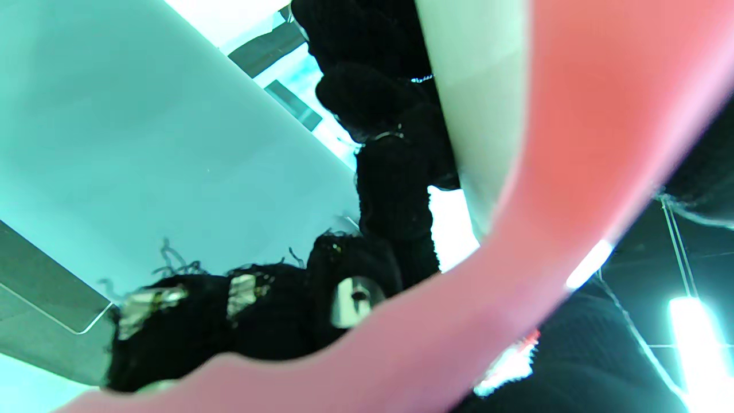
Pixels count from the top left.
nearer the camera, pixel (667, 334) or pixel (23, 295): pixel (23, 295)
pixel (672, 246) range from camera: 87.6 inches
camera range to pixel (306, 104): 27.7 inches
shallower of pixel (672, 275) and pixel (130, 289): pixel (130, 289)
pixel (127, 134) observed depth: 6.7 inches
3D distance between pixel (672, 246) and pixel (672, 275): 8.6 inches
range pixel (127, 134) to pixel (306, 104): 22.4 inches
